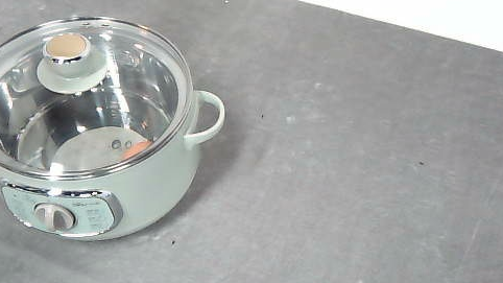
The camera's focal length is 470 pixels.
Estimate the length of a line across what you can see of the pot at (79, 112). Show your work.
Real size: about 26.2 cm
Edge pixels: (30, 29), (157, 218)
Apparent size = sqrt((157 - 30)^2 + (218 - 29)^2) = 228 px
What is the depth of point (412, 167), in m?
0.622
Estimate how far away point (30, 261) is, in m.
0.539
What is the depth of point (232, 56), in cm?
73.4
